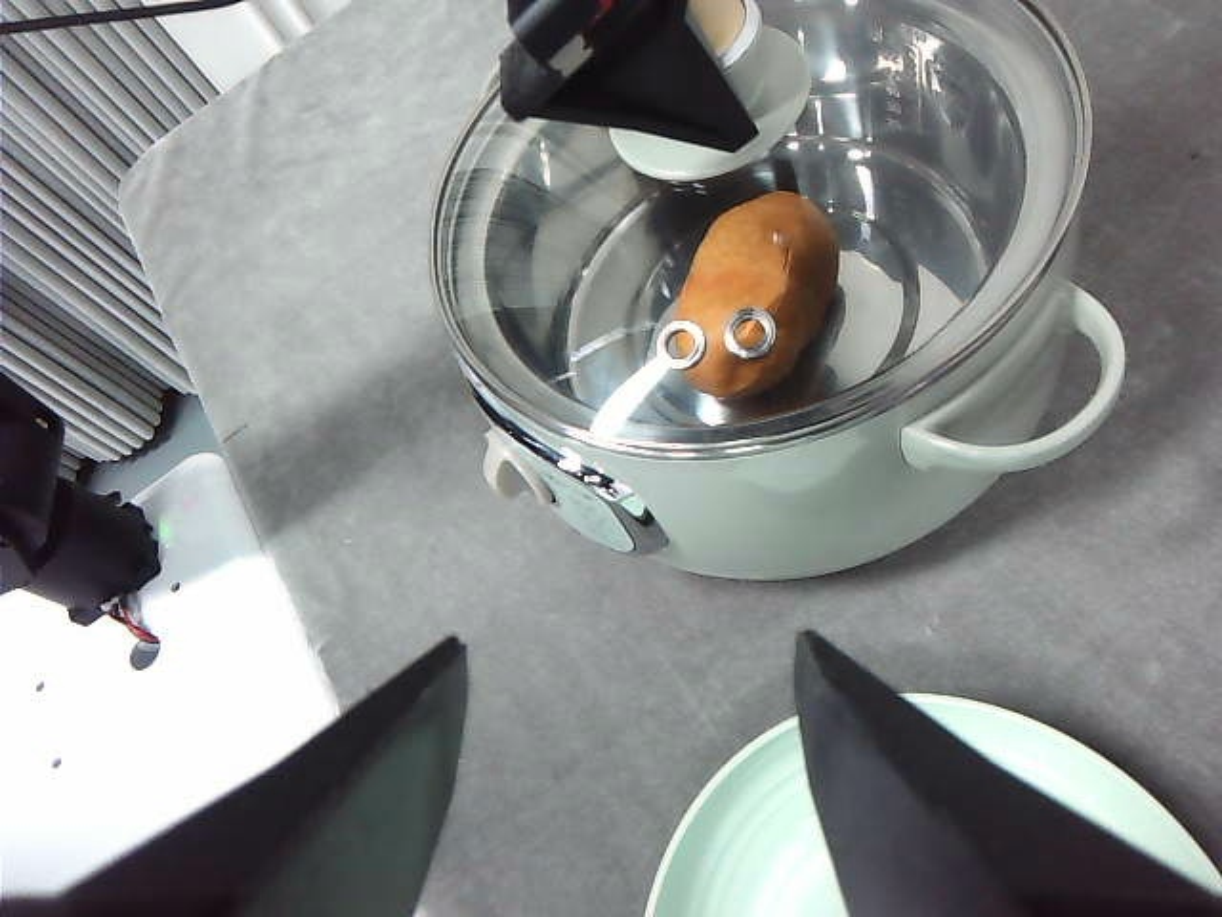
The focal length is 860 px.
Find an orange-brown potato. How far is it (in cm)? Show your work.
Location: (770, 253)
Edge pixels: (717, 397), (796, 194)
Apparent size = √((796 - 717)² + (397 - 194)²) = 218 px
Physical size ≈ 9.0 cm
Depth = focal length · physical size / apparent size = 860 · 9.0 / 218 = 35.5 cm
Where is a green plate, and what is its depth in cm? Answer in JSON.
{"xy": [749, 851], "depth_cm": 33.3}
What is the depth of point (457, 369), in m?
0.499
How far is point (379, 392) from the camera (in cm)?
50.9
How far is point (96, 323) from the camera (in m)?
1.493
